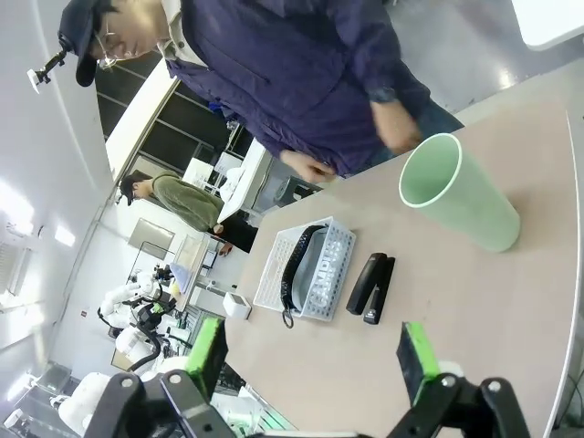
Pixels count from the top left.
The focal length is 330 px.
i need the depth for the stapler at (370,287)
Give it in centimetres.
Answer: 52.1
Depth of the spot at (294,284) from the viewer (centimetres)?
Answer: 65.6
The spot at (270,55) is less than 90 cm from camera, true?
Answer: Yes.
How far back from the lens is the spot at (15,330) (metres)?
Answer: 2.670
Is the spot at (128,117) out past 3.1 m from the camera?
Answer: Yes.
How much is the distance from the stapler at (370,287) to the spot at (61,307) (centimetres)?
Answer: 593.3
